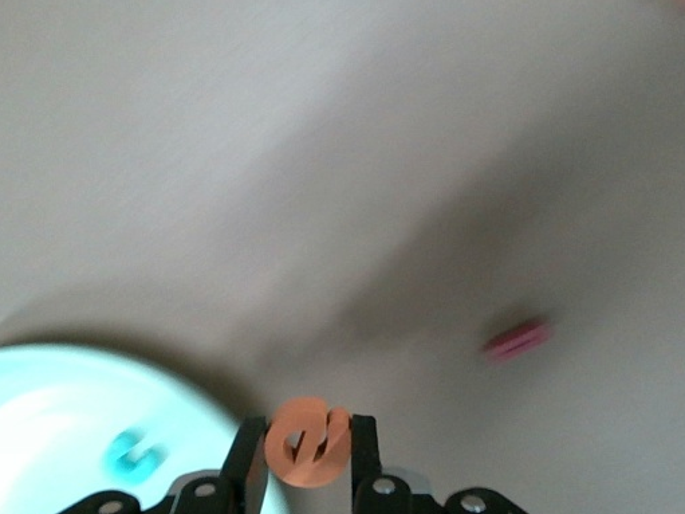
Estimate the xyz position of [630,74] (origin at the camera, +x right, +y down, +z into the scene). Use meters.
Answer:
(0.117, -0.074, 0.208)

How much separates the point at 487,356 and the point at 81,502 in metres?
0.176

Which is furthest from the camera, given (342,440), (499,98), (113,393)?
(113,393)

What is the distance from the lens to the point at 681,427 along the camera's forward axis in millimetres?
246

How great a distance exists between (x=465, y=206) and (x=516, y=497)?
14.8 centimetres

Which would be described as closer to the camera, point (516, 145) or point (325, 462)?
point (325, 462)

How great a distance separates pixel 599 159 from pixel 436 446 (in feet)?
0.490

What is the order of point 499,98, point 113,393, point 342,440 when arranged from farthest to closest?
point 113,393 > point 499,98 > point 342,440

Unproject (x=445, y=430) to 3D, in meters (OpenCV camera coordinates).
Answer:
(0.049, 0.082, 0.247)

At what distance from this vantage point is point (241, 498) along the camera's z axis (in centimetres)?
12.6

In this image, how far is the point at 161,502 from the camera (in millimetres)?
120

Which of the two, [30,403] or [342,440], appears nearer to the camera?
[342,440]

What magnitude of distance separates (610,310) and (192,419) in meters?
0.193

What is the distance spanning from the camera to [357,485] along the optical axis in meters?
0.122

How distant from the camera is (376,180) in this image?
0.719 feet

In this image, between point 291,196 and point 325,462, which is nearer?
point 325,462

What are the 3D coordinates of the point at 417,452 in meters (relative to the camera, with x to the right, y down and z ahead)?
(0.036, 0.094, 0.250)

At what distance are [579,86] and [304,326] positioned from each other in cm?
15.4

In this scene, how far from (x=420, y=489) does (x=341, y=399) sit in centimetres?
5.8

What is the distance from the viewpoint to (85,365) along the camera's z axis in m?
0.228

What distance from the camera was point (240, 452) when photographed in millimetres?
138

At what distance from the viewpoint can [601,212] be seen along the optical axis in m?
0.222

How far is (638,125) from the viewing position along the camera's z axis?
21.3 cm
